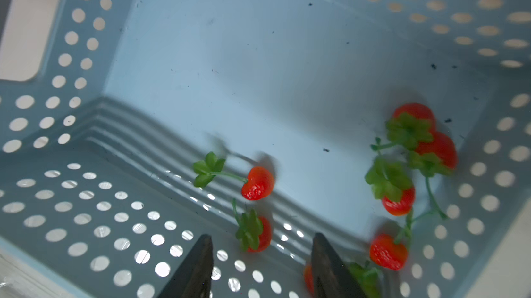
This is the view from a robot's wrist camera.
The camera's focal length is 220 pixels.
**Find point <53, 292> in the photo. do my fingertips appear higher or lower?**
higher

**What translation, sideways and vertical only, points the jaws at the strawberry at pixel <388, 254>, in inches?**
3.8 inches to the right, then 2.3 inches down

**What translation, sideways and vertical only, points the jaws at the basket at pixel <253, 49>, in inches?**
0.1 inches to the left, then 2.5 inches up

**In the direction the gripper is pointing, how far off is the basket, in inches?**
roughly 4.3 inches

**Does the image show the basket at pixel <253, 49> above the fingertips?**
yes

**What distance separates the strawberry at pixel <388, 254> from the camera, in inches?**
roughly 6.1 inches

